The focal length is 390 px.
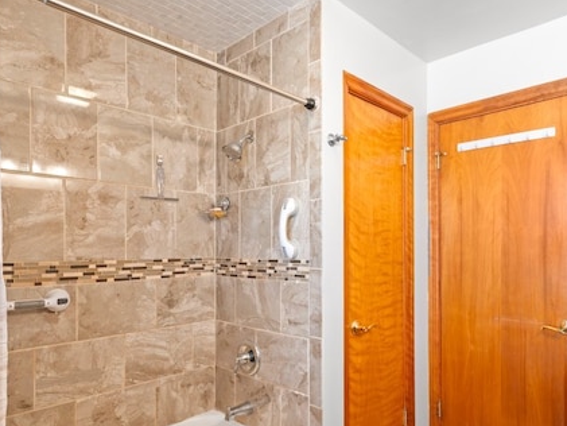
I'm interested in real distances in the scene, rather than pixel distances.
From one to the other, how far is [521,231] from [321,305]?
119cm

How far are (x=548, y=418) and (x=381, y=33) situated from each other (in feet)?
7.27

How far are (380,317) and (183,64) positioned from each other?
1741mm

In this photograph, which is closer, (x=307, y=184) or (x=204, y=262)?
(x=307, y=184)

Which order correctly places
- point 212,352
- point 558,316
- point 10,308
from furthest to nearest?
point 212,352 > point 558,316 > point 10,308

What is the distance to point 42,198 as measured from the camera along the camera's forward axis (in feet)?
5.75

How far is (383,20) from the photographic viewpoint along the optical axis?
2.08 m

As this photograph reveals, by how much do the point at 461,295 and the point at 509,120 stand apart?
1026 millimetres

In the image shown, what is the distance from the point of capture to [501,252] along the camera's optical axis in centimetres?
207

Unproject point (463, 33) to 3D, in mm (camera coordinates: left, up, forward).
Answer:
(-997, 983, 2149)

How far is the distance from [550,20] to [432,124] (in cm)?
76

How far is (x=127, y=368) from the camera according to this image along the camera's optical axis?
1922mm

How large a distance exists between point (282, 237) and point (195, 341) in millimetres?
865

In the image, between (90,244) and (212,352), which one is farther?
(212,352)

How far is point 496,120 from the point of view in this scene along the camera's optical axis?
7.08 ft

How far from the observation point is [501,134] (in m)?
2.13

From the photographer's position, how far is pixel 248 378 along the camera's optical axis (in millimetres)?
2010

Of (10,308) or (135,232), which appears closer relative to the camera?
(10,308)

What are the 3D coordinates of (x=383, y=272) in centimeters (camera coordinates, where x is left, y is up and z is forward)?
(-55, -33, 209)

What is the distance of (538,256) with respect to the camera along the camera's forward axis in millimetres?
1938

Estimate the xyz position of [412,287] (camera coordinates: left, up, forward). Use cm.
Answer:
(-76, -44, 222)

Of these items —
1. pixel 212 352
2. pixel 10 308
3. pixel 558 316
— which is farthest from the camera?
pixel 212 352

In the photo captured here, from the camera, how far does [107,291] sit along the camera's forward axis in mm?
1892
